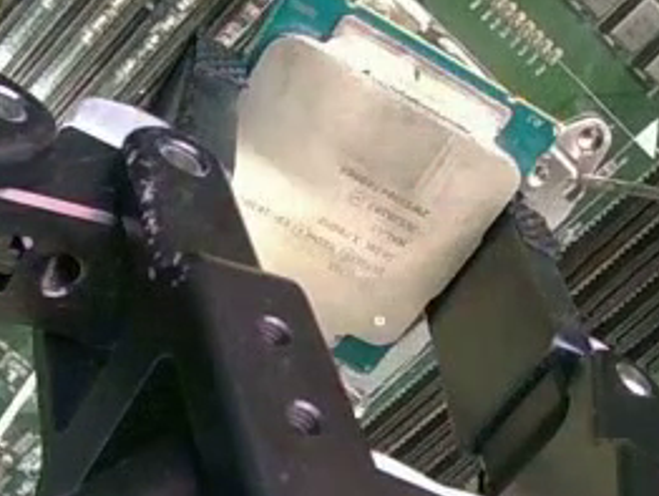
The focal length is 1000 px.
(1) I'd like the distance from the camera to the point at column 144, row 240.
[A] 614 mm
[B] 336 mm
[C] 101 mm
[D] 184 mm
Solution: [C] 101 mm
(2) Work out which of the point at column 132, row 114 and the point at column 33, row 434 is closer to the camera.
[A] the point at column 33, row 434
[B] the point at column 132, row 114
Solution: [B] the point at column 132, row 114
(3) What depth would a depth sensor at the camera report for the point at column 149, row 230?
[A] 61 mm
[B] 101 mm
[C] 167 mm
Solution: [B] 101 mm
